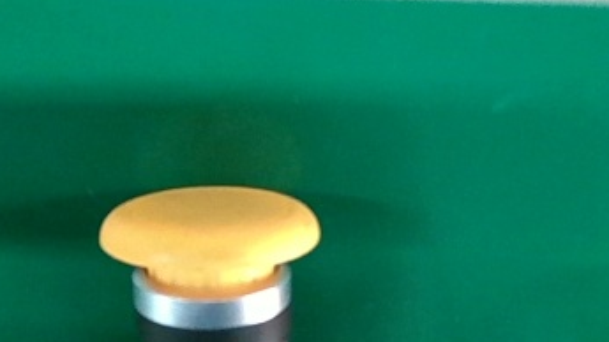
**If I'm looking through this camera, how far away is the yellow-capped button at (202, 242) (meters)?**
0.112

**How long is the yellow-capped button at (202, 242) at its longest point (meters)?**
0.037

